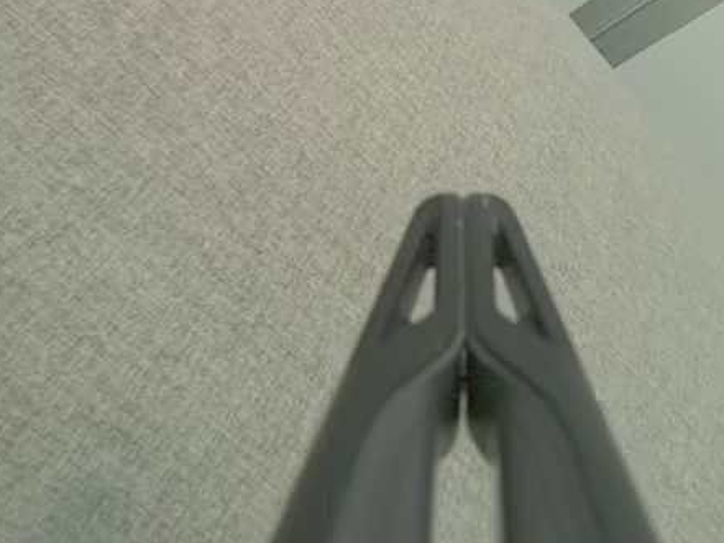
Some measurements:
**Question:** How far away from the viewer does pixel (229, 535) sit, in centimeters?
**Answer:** About 17.6 cm

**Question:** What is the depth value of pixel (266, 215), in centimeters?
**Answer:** About 21.0 cm

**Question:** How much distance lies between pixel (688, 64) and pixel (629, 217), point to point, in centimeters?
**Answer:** About 45.6 cm

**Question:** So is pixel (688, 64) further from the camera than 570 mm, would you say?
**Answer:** Yes

